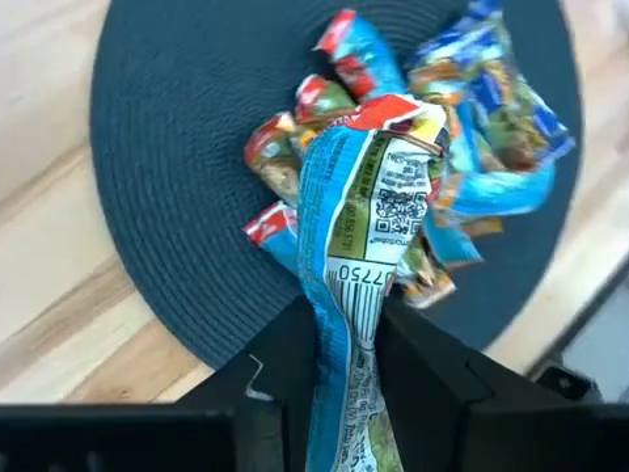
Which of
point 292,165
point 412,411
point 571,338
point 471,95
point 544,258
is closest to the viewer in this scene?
point 412,411

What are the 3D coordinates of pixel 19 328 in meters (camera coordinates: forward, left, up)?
(0.228, 0.163, -0.051)

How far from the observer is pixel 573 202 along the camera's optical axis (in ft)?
1.303

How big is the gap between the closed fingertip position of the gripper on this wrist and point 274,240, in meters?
0.149

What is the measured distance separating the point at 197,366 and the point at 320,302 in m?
0.211

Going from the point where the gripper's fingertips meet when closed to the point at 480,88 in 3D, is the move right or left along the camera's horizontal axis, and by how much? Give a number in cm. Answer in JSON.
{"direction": "right", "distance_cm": 10.6}

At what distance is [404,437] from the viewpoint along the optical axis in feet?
0.258

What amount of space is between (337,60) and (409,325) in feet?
0.693

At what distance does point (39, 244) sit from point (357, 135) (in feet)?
0.696

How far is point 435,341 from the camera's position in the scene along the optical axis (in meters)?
0.078

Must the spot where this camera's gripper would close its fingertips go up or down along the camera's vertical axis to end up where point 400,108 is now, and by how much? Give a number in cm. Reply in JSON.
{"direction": "up", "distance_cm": 4.6}

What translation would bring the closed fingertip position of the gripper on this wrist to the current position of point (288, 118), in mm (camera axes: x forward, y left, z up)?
(114, 22, 82)

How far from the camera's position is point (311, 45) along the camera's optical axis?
0.265 metres

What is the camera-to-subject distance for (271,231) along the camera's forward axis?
253 mm

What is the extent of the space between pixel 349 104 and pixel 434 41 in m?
0.084

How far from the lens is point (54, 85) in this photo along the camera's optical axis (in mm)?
216

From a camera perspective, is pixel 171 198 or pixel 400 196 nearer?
pixel 400 196

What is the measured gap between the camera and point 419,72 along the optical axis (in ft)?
0.860

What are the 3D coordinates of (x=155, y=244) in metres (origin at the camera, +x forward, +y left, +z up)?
(0.245, 0.093, -0.005)

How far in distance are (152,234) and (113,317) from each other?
2.19 inches

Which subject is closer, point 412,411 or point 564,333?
point 412,411

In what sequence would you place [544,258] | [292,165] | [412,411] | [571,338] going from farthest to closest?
[571,338] > [544,258] > [292,165] > [412,411]

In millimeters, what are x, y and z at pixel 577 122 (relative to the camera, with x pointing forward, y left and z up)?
(377, -232, 100)

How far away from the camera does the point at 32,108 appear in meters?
0.214

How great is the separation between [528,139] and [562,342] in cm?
22.0

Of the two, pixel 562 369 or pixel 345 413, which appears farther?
pixel 562 369

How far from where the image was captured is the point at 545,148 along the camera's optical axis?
1.118 feet
